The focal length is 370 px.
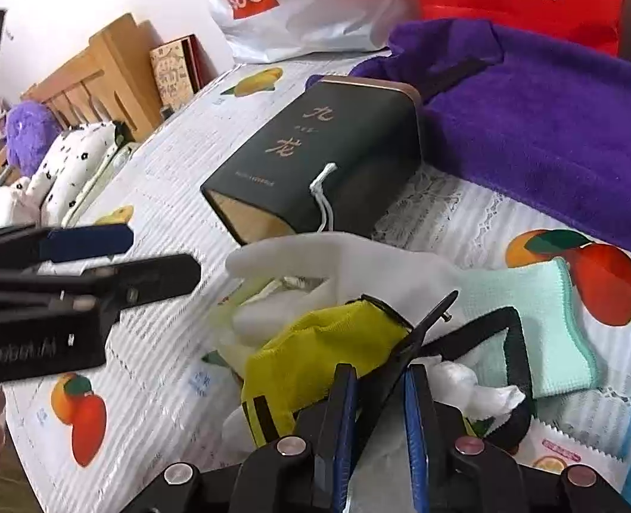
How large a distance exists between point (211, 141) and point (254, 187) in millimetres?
210

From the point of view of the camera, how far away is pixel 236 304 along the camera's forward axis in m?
0.178

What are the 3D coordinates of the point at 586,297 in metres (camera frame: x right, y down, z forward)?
(0.141, 0.020, 0.154)

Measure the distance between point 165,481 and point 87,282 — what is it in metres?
0.070

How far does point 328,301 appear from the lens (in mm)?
154

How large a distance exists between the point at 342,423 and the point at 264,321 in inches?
3.38

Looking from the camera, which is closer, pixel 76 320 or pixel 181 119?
pixel 76 320

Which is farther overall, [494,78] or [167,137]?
[167,137]

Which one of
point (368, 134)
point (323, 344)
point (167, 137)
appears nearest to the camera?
point (323, 344)

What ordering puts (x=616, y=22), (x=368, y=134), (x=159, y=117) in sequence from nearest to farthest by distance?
(x=368, y=134), (x=616, y=22), (x=159, y=117)

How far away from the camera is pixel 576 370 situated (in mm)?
127

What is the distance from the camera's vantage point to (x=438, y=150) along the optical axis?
224mm

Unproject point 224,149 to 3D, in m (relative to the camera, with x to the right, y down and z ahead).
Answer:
(-0.090, -0.103, 0.336)

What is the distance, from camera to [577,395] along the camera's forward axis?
0.421 feet

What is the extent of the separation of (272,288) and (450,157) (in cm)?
14.1

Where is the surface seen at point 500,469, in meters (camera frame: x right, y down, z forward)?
(0.037, 0.045, 0.060)

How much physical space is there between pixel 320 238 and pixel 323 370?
2.41 inches

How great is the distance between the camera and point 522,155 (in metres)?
0.181

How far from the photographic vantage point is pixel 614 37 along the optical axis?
0.716 feet

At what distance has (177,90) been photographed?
779 millimetres

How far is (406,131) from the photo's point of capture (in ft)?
0.670

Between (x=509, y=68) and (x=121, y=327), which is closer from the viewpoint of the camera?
(x=121, y=327)

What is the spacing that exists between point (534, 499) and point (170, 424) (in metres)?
0.189
